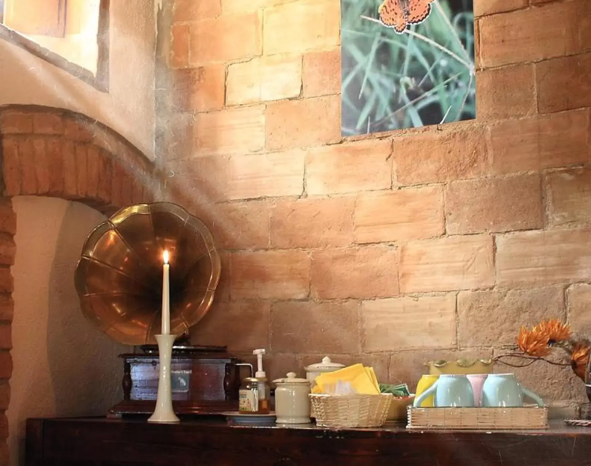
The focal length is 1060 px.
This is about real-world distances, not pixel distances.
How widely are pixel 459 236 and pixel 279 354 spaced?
2.70 ft

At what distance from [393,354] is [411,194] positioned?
22.7 inches

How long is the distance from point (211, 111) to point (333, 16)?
0.63 meters

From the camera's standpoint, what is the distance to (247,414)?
328 cm

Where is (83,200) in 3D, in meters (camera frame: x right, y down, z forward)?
(-0.79, -0.12, 3.88)

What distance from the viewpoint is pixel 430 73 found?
3604mm

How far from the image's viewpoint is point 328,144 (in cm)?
403

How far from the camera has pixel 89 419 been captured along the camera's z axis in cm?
345

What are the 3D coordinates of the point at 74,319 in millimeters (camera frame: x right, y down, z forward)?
(-808, 315, 3850)

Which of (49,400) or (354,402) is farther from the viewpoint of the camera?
(49,400)

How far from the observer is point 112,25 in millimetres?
4119

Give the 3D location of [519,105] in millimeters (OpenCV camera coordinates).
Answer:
(784, -446, 3750)

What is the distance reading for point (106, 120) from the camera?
404cm

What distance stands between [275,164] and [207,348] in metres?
0.81

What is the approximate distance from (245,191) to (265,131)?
250 mm

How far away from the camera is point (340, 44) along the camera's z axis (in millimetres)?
3940

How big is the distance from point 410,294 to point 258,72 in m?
1.08

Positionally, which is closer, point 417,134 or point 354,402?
point 354,402

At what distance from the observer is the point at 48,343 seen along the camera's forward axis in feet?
12.2

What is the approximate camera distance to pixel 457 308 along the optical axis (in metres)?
3.75
